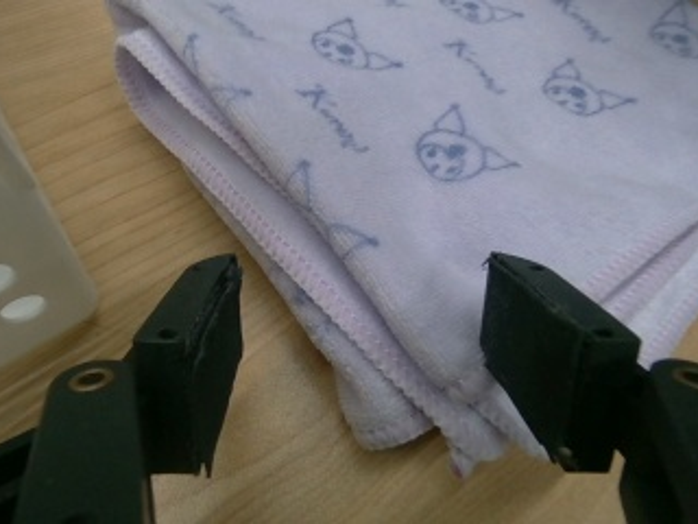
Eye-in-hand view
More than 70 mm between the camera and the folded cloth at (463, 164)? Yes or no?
yes
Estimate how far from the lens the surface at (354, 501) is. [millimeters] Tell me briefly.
Looking through the camera, the surface at (354, 501) is about 113 mm away.
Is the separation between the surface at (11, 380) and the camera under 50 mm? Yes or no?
no
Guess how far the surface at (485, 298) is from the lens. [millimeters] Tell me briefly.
Seen from the camera, the surface at (485, 298) lies at a depth of 94 mm.
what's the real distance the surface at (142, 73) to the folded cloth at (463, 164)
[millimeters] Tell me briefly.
From the surface at (142, 73) to the folded cloth at (463, 164) it is 97 mm.
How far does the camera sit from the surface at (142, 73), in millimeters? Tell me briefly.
The surface at (142, 73) appears at a camera distance of 134 mm.
